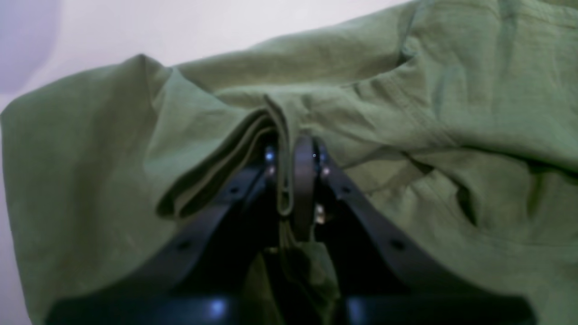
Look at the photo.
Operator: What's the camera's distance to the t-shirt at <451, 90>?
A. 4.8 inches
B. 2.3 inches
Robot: A
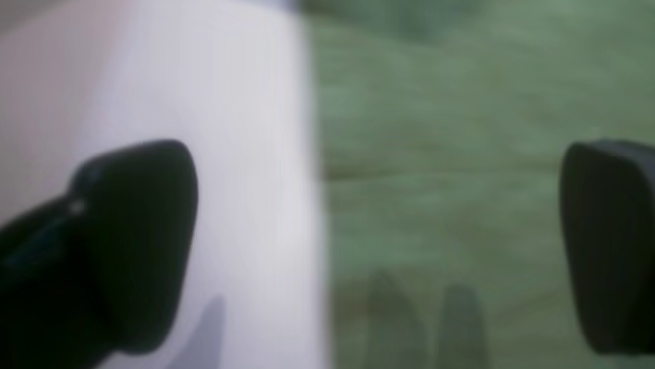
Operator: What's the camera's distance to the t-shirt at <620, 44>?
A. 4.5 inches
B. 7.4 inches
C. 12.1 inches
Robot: B
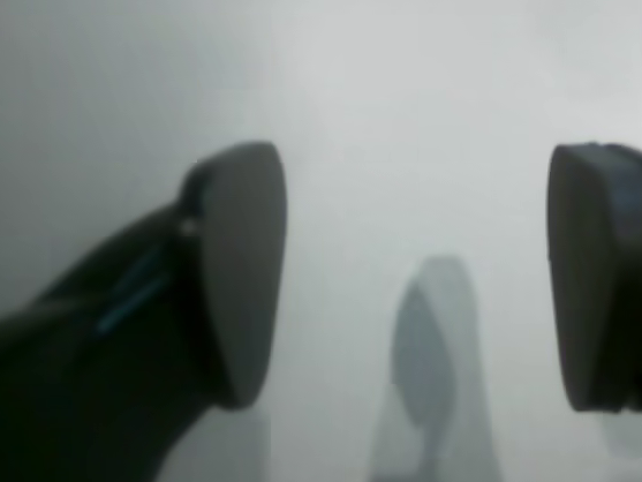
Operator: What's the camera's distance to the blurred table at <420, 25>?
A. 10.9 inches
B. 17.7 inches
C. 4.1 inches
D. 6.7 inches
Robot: D
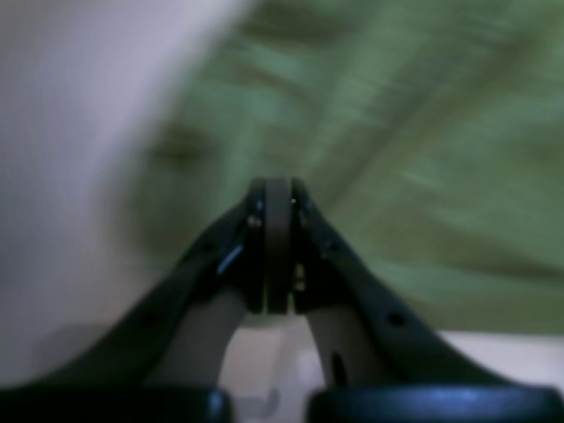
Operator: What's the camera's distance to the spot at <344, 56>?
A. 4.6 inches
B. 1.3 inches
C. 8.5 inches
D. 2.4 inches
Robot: C
